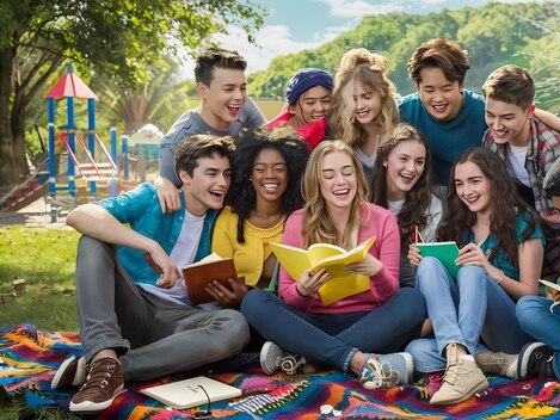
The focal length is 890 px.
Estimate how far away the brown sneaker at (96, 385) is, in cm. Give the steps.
Opposite edges: (115, 358), (86, 413)
Actual size across the line of sight ≈ 24.8 cm
Size in the image = √((115 − 86)² + (413 − 358)²) = 62 px
Depth = focal length × actual size ÷ size in the image = 890 × 24.8 ÷ 62 = 356.0 cm
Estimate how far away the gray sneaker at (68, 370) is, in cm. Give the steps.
Opposite edges: (54, 374), (86, 374)
Actual size across the line of sight ≈ 13.9 cm
Size in the image = 86 − 54 = 32 px
Depth = focal length × actual size ÷ size in the image = 890 × 13.9 ÷ 32 = 386.6 cm
